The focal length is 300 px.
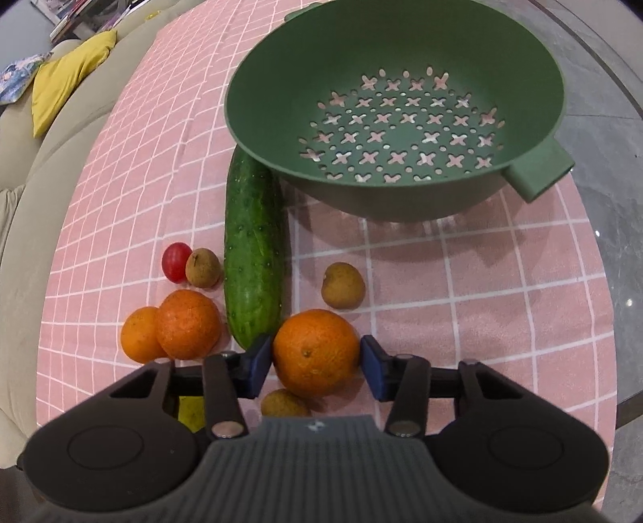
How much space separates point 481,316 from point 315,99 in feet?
0.665

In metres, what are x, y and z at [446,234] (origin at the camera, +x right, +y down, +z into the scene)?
(0.079, -0.022, 0.173)

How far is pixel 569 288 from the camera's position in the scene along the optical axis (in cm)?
13.7

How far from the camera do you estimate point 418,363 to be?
92 millimetres

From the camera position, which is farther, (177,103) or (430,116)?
(177,103)

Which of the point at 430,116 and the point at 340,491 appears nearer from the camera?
the point at 340,491

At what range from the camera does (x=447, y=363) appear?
0.152 metres

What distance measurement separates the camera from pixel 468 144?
184 mm

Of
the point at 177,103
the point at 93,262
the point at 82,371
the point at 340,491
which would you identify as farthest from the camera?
the point at 177,103

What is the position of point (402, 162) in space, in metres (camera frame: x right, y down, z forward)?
(0.059, -0.076, 0.197)

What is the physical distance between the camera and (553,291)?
5.54 inches

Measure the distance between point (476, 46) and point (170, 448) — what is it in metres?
0.266

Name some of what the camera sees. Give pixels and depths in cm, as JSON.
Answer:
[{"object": "cucumber", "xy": [254, 258], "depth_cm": 17.2}]

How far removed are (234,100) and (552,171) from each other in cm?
17.4

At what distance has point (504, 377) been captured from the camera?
75 mm

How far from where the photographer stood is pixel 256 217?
18.0 cm

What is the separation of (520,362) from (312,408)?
126mm

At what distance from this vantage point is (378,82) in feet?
0.726
